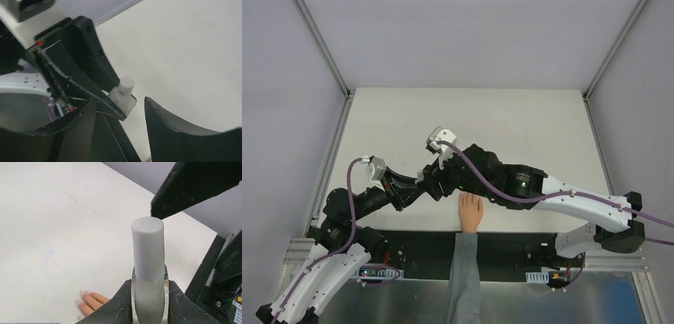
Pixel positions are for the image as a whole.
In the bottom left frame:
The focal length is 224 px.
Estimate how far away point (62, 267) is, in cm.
48.3
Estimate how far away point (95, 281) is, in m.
0.488
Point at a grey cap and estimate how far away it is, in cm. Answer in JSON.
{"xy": [147, 247], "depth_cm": 10.4}
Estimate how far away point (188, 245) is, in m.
0.705
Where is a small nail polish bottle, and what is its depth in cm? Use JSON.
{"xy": [150, 310], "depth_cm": 12.2}
